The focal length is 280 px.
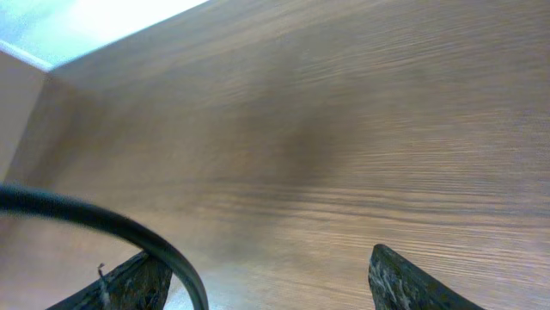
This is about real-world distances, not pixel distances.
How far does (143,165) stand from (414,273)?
49.4 cm

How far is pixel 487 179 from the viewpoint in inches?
9.61

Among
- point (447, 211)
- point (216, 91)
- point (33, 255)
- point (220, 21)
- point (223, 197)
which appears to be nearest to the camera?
point (447, 211)

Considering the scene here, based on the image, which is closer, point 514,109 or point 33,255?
point 514,109

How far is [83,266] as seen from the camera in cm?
48.0

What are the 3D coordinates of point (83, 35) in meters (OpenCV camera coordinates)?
(-0.487, -0.306, 0.712)

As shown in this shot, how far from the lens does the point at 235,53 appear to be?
0.467 meters

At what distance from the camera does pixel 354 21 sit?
370mm

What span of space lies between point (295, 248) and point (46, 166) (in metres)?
0.689

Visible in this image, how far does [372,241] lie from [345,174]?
0.246 ft

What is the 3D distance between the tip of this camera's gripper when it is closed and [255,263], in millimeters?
250

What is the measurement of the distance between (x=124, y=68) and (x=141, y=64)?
0.063m

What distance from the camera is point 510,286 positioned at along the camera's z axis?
216 mm

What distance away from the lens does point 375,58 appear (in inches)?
13.26

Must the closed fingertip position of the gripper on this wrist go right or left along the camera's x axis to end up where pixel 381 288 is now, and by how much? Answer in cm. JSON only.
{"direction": "right", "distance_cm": 3.4}

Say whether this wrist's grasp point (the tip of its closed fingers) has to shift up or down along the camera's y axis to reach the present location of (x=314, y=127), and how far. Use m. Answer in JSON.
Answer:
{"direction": "up", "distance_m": 0.068}

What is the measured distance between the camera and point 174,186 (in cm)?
43.5

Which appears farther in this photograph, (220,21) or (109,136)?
(109,136)

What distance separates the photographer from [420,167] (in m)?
0.274

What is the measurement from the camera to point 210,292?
34.3 cm

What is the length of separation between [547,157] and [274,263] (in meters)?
0.270

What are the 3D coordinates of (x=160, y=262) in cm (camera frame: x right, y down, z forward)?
(-3.4, 3.3, 8.4)

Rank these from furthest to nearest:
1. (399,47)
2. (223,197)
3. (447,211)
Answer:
(223,197) > (399,47) > (447,211)

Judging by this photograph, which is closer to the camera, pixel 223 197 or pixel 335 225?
pixel 335 225

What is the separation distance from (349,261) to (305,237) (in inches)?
2.07

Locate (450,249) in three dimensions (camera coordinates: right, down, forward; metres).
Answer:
(0.155, 0.082, 0.241)

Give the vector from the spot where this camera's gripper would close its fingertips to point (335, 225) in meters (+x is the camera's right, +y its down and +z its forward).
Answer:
(0.067, 0.040, 0.201)
